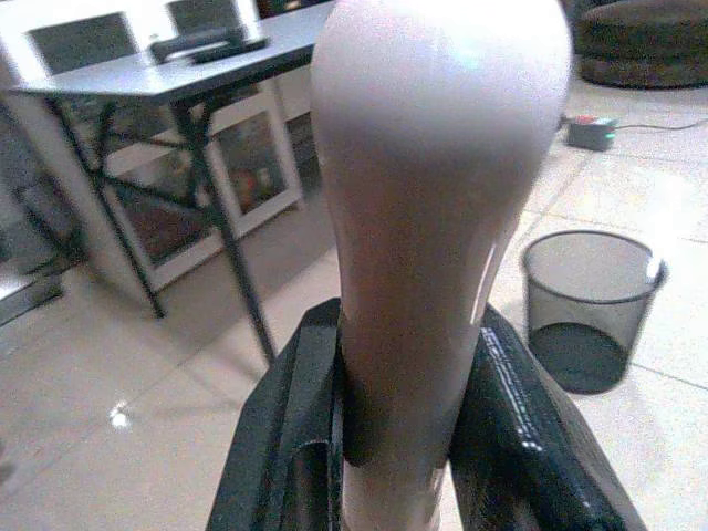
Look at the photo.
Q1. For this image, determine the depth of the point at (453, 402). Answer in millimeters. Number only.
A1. 68

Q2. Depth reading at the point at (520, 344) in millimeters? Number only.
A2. 71

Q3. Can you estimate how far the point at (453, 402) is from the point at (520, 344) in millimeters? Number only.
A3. 14

